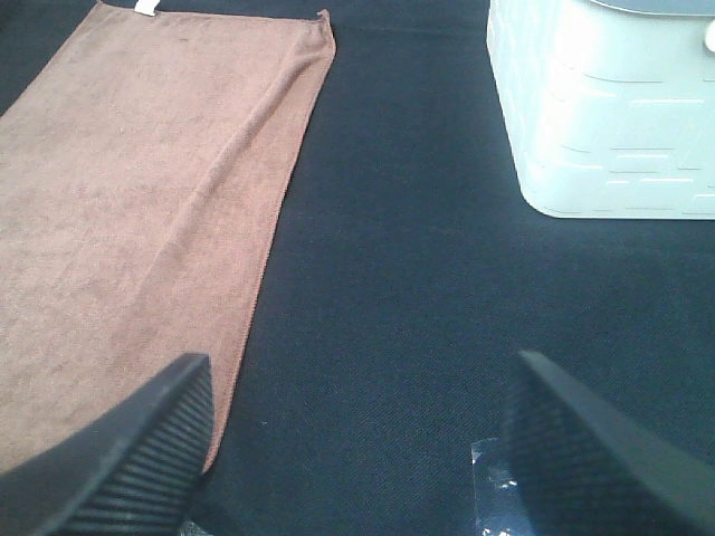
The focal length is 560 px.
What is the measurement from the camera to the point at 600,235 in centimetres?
46.3

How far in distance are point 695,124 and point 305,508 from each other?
0.357m

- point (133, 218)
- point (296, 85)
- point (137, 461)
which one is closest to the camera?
point (137, 461)

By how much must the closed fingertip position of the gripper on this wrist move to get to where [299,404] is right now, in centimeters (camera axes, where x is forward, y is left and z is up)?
(25.2, 3.9, -7.2)

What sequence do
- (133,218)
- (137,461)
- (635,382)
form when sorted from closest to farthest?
(137,461) → (635,382) → (133,218)

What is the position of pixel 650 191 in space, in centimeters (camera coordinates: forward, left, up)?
(44.4, -23.1, 4.5)

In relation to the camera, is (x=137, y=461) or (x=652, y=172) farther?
(x=652, y=172)

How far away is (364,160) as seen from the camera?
1.712 ft

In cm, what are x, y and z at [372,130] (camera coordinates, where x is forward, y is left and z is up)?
(54.9, -1.5, 11.7)

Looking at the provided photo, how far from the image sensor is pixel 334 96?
1.910 ft

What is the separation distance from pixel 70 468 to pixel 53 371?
1.175ft

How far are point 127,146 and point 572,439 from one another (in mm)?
523

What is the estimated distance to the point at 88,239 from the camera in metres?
0.459

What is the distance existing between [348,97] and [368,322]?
10.67 inches

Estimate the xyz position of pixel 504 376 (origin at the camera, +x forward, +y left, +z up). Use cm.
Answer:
(38.4, -10.1, -8.8)

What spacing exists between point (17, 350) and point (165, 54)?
0.372 m

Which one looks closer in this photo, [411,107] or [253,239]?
[253,239]

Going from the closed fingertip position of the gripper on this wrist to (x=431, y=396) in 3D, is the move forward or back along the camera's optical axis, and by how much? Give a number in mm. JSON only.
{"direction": "forward", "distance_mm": 255}

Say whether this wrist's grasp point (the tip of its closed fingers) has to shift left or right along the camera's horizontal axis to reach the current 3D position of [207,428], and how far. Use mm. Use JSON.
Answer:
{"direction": "left", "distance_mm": 31}

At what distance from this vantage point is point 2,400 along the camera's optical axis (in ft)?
1.220

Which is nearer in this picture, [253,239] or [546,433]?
[546,433]

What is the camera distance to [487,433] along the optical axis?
0.360 metres

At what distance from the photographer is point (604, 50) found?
0.344 meters

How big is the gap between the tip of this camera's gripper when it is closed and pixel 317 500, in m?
0.246

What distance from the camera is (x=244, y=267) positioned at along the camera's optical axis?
443 mm

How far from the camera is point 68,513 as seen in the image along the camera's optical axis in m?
0.064

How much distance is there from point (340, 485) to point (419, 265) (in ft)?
0.581
